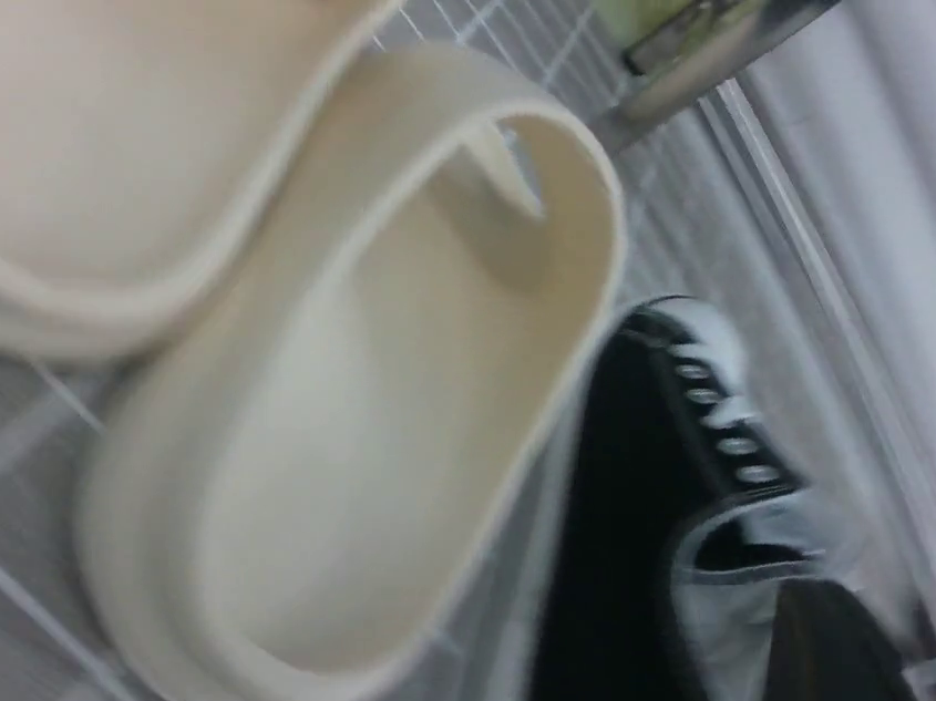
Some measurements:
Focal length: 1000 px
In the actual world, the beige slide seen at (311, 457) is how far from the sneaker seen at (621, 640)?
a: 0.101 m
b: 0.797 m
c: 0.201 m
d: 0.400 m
a
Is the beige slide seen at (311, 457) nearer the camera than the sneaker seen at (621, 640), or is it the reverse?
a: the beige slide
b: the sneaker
a
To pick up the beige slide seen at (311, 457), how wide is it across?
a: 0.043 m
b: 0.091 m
b
